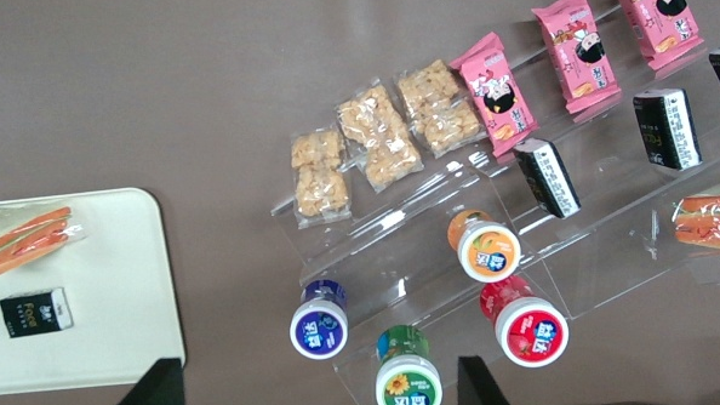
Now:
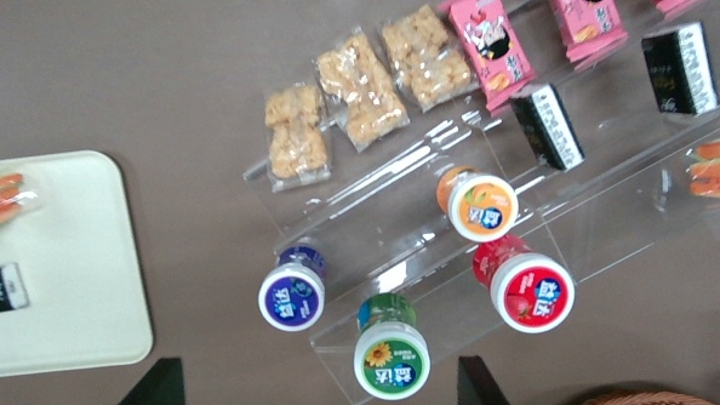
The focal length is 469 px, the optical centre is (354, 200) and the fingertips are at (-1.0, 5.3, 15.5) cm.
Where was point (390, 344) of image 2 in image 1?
[407, 375]
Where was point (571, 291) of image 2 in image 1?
[566, 331]
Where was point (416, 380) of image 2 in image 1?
out of view
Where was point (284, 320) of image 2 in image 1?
[312, 350]
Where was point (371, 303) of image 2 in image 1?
[389, 335]
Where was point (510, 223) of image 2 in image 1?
[514, 266]
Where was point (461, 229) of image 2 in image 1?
[469, 271]
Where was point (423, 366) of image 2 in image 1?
[436, 394]
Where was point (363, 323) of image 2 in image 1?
[382, 353]
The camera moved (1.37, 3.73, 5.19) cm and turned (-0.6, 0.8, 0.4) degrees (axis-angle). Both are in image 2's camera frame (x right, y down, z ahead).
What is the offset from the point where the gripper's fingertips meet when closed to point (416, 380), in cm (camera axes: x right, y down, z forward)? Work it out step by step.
Same point in image 1: out of view, so can't triangulate
Depth by eye ≈ 34.0 cm
Right of the camera = (x - centre x) · depth / focal length = (416 - 354) · 34.0 / 469 = 4.5 cm
Down from the camera = (y - centre y) · depth / focal length = (380 - 200) · 34.0 / 469 = 13.0 cm
Offset = (right, down, depth) - fingertips = (4.5, 13.0, 34.0) - (-1.0, 5.3, 15.5) = (5.5, 7.7, 18.5) cm
If I closed now, would that point be between the fingertips? no
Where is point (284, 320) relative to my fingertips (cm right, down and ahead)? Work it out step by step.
Same point in image 1: (312, 350)
Lens distortion: small
Corrected for the turn = (312, 350) rotated by (0.6, -0.8, -0.4) degrees = (307, 345)
Disparity in y = 345 - 320 = 25 px
Pixels from centre = 345 - 200 = 145 px
Depth = (focal length · move down - pixels from centre · move ahead) / disparity = (469 · 3.73 - 145 · 5.19) / 25 = (1749.37 - 752.55) / 25 = 996.82 / 25 = 39.9 cm
Right of the camera = (x - centre x) · depth / focal length = (284 - 354) · 39.9 / 469 = -6.0 cm
Down from the camera = (y - centre y) · depth / focal length = (320 - 200) · 39.9 / 469 = 10.2 cm
Offset = (right, down, depth) - fingertips = (-6.0, 10.2, 39.9) - (-1.0, 5.3, 15.5) = (-5.0, 4.9, 24.4) cm
If I closed now, would that point be between the fingertips? no
